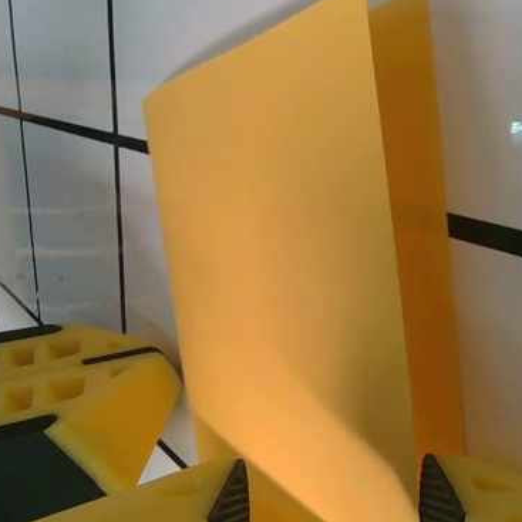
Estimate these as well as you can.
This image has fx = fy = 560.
Which direction and how far sideways to align the fingertips with the sheet located at (295,259)? Reply in plain English.

The sideways correction needed to align the end effector with the sheet located at (295,259) is 8 millimeters to the left.

Tell me whether the jaws would still fall short of the sheet located at (295,259) once pushed 66 millimeters along their axis. Write 1 for yes and 0 for no.

0

In the wrist cam, what up/down offset separates the end effector's pointing axis from the sheet located at (295,259)? Reply in plain English.

Aligning the fingers with the sheet located at (295,259), as seen in the wrist camera, takes a vertical move of 24 millimeters up.

